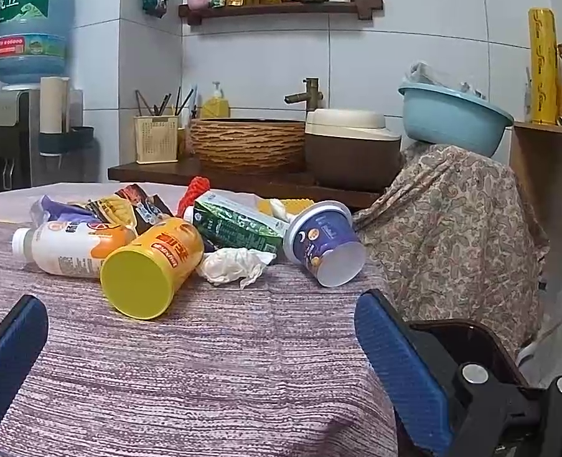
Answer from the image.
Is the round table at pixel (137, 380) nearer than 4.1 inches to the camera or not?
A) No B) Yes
A
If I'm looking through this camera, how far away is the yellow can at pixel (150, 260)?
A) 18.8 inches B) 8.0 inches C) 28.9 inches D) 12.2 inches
D
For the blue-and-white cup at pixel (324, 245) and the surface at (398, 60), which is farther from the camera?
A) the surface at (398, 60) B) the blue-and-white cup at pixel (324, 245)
A
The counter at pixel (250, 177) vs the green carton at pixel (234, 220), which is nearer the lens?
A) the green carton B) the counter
A
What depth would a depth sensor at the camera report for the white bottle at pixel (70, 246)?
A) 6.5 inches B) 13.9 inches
B
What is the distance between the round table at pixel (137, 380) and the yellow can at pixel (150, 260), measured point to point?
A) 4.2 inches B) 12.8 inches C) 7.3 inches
A
